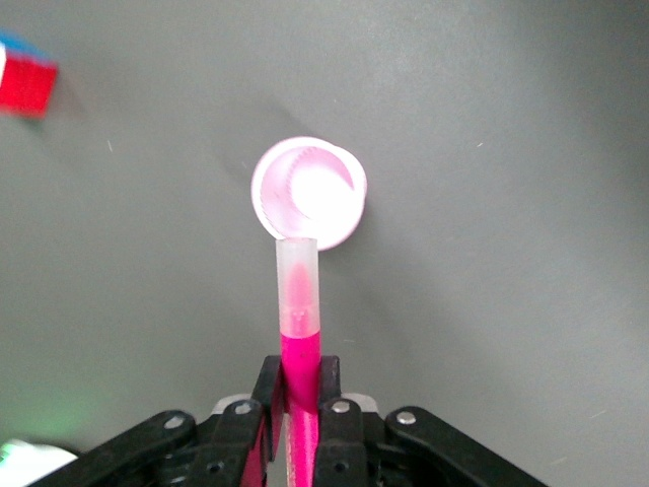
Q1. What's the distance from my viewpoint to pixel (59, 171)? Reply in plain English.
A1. Estimated at 45.4 cm.

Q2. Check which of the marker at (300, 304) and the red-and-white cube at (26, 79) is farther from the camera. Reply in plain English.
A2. Looks like the red-and-white cube.

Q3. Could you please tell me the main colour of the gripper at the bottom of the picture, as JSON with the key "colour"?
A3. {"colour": "black"}

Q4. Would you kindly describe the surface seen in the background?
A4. It is a plain, smooth grey surface.

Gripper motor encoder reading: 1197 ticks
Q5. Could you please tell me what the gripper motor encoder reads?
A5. The gripper motor encoder reads 1197 ticks.

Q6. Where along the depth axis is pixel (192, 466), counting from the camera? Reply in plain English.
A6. 8.8 cm.

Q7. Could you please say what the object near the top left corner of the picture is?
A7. It is a cube with differently coloured faces, partly cut off by the edge of the picture.

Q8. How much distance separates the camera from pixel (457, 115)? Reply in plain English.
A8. The depth is 37.2 cm.

